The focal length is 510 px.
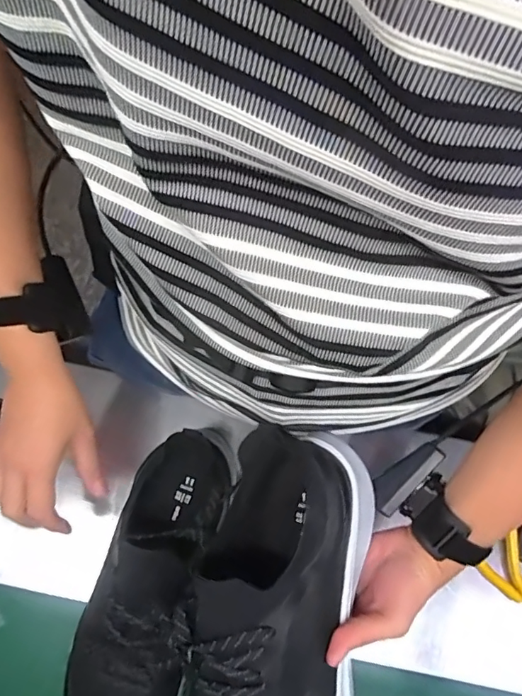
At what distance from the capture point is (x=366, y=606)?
1.233 feet

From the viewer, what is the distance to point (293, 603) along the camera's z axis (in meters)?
0.325

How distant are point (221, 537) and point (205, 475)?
138 millimetres

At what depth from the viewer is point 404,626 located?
0.347 metres

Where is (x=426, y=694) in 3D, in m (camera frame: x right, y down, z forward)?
(0.188, 0.393, 0.539)

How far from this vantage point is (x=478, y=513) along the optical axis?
35.4cm

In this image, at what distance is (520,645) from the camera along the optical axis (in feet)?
1.607

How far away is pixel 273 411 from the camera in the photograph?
368mm

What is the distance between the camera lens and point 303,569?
33.5 cm

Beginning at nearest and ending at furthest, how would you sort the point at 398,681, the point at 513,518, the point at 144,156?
the point at 144,156, the point at 513,518, the point at 398,681

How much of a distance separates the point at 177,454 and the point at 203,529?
0.112 metres

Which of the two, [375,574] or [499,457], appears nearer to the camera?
[499,457]

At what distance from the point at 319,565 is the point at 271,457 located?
0.088 m

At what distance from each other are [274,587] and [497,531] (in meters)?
0.162

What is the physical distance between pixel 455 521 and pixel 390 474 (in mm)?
65

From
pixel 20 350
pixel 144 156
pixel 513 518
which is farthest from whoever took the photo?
pixel 20 350

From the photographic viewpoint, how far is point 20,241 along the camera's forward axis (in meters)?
0.361

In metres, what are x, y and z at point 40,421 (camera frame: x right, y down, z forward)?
(-0.171, 0.058, 0.389)

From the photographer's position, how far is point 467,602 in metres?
0.516

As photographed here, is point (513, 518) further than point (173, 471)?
No

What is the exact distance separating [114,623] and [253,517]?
0.479 feet

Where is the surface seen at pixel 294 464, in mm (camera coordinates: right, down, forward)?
(27, 93, 398)

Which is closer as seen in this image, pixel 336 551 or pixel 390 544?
pixel 336 551
